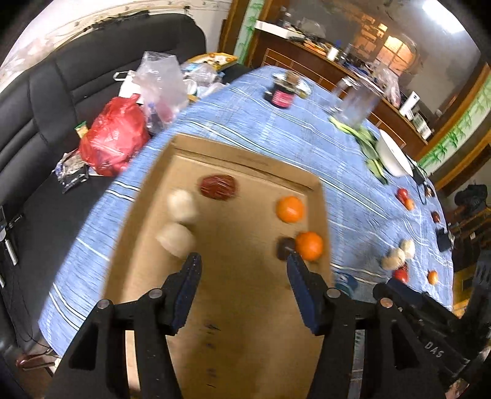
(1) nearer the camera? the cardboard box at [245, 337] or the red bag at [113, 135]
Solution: The cardboard box
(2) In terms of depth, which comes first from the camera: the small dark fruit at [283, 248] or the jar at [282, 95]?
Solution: The small dark fruit
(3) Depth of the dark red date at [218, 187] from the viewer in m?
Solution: About 0.20 m
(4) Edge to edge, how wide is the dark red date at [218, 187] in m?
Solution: About 0.03 m
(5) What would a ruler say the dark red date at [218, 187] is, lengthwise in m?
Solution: About 0.04 m
